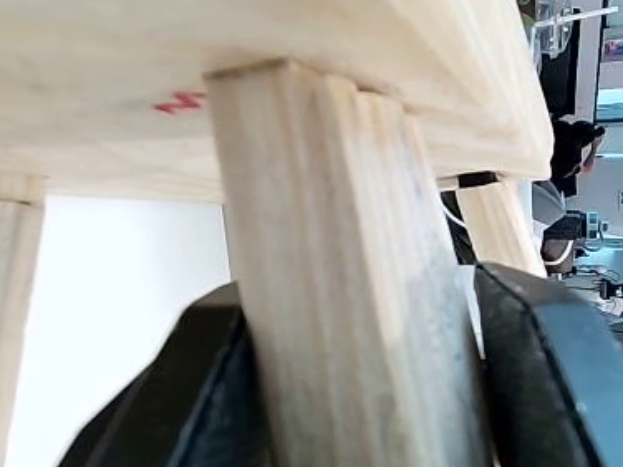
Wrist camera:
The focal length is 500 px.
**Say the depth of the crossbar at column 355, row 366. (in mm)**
around 63 mm

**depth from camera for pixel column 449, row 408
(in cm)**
around 6.6 cm

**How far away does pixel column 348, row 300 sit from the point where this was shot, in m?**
around 0.064 m

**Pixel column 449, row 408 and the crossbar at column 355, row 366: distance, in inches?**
around 0.6 in

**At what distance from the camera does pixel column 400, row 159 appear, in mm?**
around 75 mm

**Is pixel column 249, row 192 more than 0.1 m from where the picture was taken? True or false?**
false

